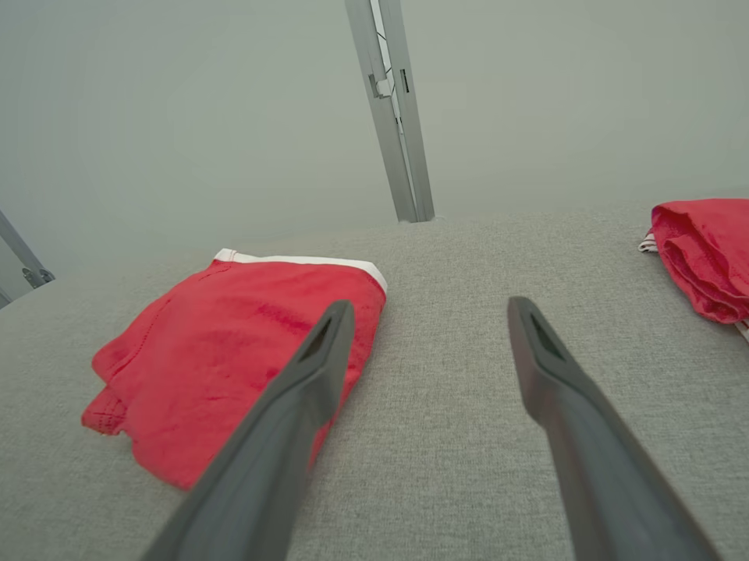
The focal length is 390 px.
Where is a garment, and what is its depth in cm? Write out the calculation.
Pixel: (186, 368)
Edge pixels: (133, 440), (368, 262)
Span in pixels = sqrt((368 - 133)^2 + (440 - 262)^2) = 295 px
Actual span: about 17.0 cm
Distance from the camera = focal length * actual span / span in pixels = 390 * 17.0 / 295 = 22.5 cm
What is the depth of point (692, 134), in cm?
60.7
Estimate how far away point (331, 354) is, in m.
0.09
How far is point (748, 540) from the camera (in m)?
0.14
